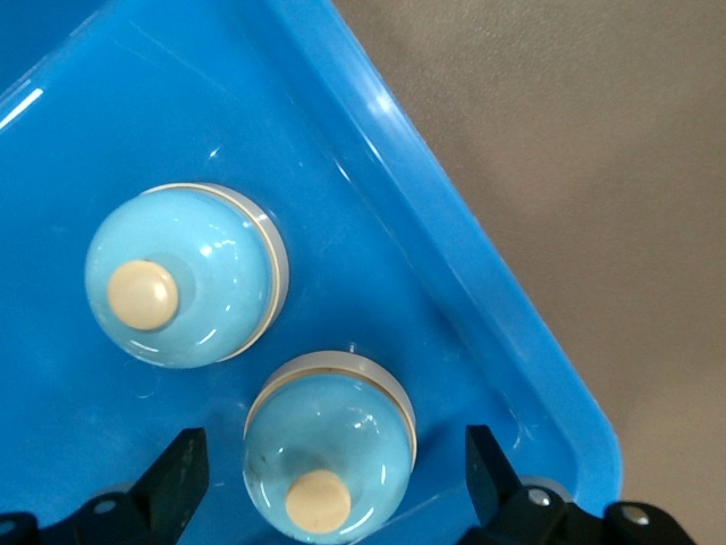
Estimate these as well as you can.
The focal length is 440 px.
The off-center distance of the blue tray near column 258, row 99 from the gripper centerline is 0.026 m left.
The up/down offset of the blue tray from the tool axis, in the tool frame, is 0.121 m up.
